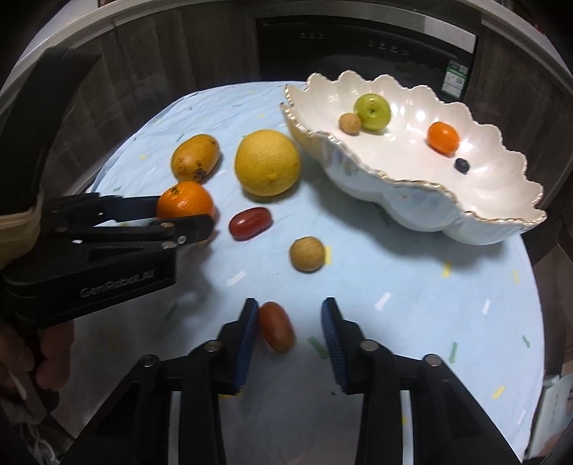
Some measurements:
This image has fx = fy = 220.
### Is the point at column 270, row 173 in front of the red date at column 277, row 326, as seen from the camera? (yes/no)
No.

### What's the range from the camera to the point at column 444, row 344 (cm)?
10.8 centimeters.

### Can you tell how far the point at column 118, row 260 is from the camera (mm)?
66 millimeters.

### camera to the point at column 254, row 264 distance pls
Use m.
0.148 meters.

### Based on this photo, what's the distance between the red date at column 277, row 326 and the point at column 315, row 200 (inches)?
4.3 inches.

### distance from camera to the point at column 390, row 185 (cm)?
10.4 centimeters.

